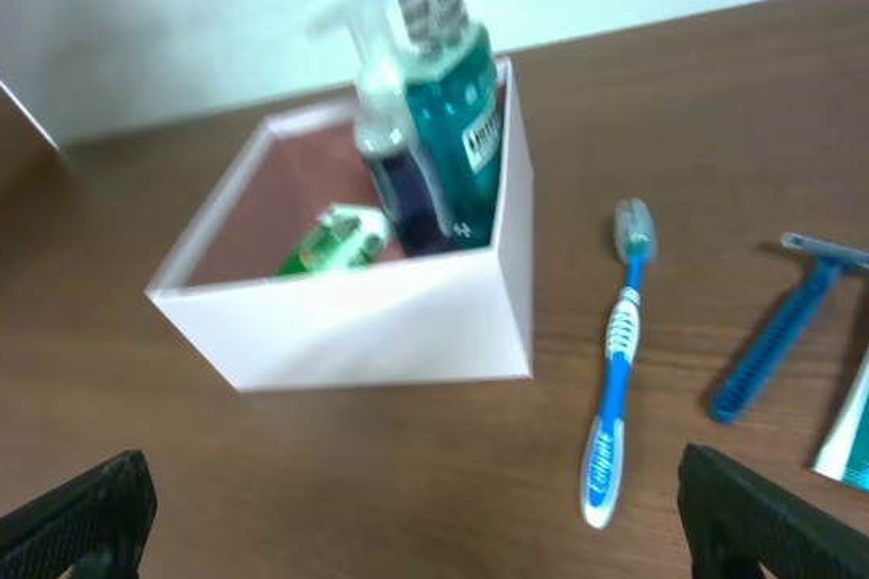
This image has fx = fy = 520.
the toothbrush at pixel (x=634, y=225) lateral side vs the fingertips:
right
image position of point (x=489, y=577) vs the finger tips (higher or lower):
lower
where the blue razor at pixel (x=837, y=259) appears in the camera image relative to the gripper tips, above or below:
above
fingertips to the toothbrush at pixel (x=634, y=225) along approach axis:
21.9 cm
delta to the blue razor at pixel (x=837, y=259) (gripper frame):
right by 21.2 cm; down by 2.1 cm; forward by 16.5 cm
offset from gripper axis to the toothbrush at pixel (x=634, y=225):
right by 13.3 cm; down by 2.2 cm
